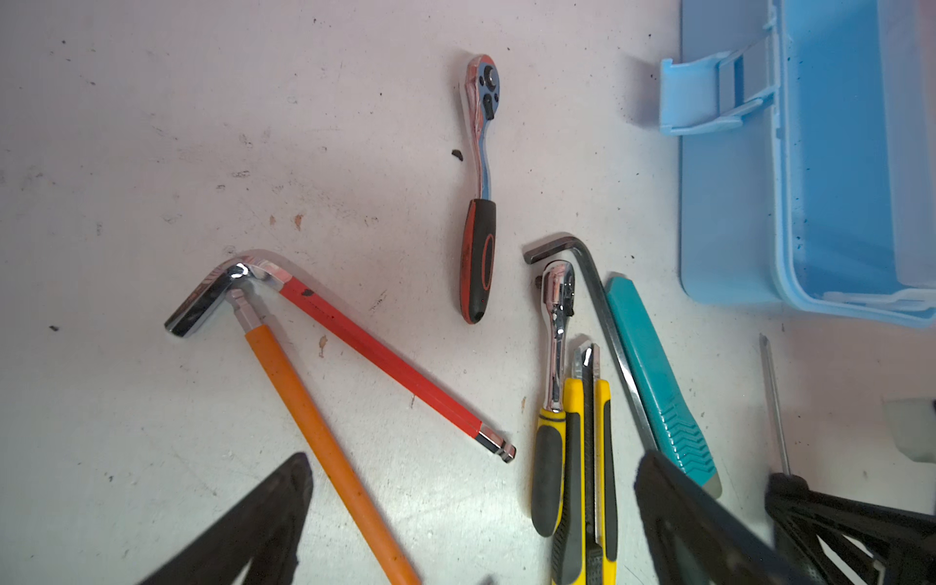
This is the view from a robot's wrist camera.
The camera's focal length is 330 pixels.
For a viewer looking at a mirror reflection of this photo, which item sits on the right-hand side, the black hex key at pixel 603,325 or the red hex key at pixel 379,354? the red hex key
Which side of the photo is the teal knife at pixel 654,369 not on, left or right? left
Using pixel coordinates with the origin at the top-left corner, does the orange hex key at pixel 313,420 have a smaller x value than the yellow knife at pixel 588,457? yes
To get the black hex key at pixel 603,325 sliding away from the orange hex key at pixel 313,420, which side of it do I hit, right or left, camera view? left
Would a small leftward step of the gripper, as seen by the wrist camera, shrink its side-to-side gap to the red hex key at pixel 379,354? yes
